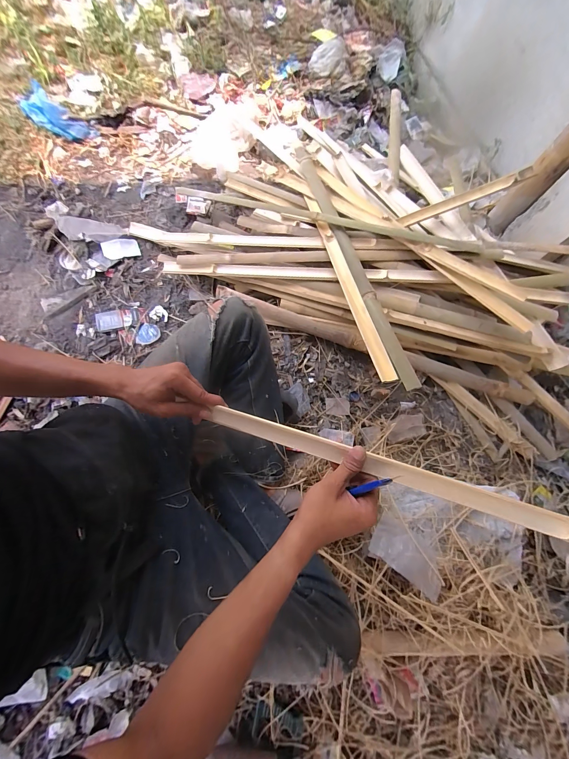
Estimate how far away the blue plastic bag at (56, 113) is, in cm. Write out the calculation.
Endpoints: (31, 82), (97, 135)
Physical size ≈ 29.5 cm
Size in pixels = √((97 - 31)² + (135 - 82)²) = 85 px
Focal length ≈ 280 px
Depth = focal length · physical size / size in pixels = 280 · 29.5 / 85 = 97.2 cm
